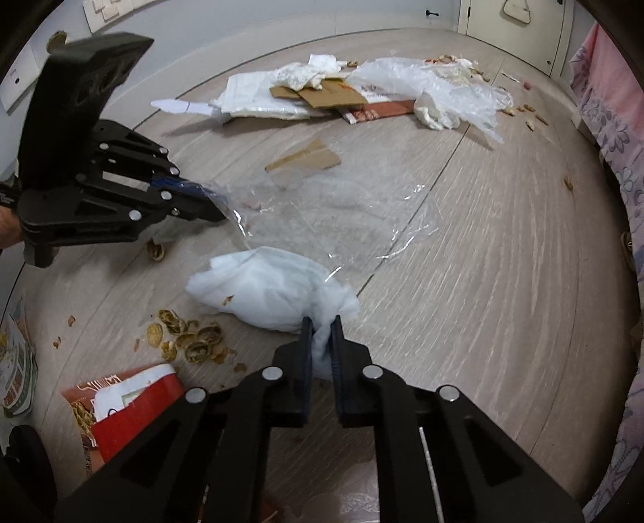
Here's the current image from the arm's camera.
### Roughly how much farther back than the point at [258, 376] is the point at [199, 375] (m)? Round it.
Looks like 0.05 metres.

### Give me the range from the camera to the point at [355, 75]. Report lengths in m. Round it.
It's roughly 0.24 metres from the lens.

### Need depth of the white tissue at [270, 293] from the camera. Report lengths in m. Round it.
It's 0.13 metres away.

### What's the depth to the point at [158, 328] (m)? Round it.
I'd estimate 0.14 metres.

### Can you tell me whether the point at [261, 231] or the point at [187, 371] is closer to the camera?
That would be the point at [187, 371].

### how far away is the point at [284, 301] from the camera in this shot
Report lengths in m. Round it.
Roughly 0.13 metres from the viewpoint.

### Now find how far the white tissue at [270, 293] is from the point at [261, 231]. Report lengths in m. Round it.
Around 0.06 metres, point to point.

